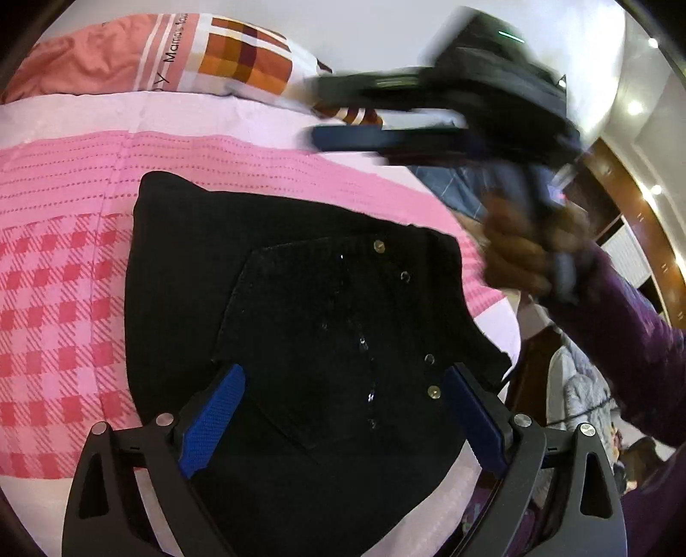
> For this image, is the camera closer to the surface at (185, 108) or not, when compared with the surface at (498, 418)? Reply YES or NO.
NO
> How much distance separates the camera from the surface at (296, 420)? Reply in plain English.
The camera is 10.9 cm from the surface at (296, 420).
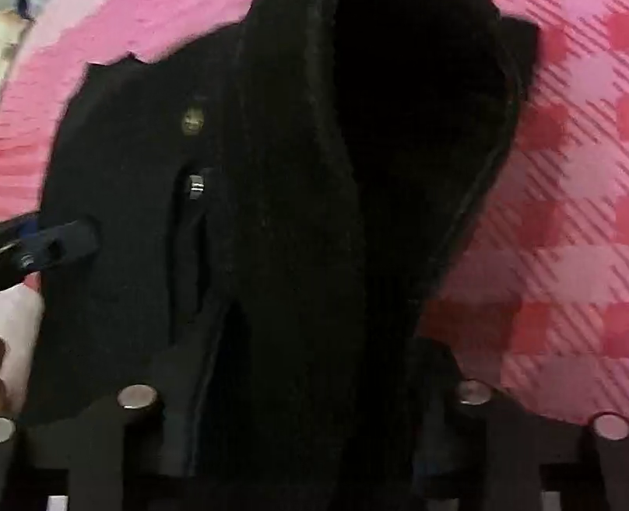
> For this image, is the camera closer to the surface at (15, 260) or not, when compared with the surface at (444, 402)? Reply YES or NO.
NO
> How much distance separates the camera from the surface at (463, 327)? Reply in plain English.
The camera is 11.8 cm from the surface at (463, 327).
